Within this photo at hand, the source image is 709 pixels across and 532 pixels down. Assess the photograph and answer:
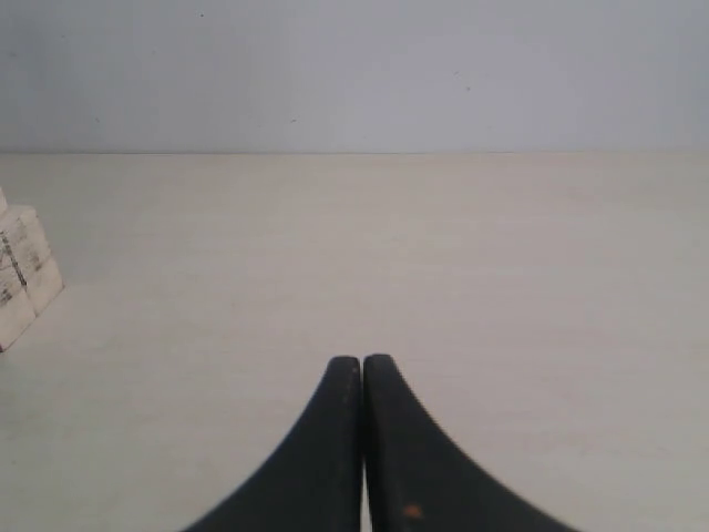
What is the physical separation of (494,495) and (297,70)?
612mm

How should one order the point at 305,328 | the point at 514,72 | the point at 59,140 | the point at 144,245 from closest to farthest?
the point at 305,328 < the point at 144,245 < the point at 514,72 < the point at 59,140

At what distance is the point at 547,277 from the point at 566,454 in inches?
6.84

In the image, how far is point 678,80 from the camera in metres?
0.626

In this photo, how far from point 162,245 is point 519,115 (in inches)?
16.97

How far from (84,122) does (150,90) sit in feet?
0.326

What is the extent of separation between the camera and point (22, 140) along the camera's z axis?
692 mm

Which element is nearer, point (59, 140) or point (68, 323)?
point (68, 323)

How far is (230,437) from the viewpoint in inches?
12.88

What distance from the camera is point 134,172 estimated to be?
631 millimetres

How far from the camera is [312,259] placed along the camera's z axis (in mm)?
481

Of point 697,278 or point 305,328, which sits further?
point 697,278

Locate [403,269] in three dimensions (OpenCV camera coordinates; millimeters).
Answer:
(44, 22, 466)

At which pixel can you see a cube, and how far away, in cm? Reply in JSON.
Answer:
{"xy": [24, 272], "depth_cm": 40.6}

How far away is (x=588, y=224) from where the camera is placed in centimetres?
52.8

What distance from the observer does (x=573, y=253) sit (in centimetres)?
48.6

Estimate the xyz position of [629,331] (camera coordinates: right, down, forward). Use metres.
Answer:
(0.201, 0.064, 0.400)

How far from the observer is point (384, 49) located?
61.1 cm
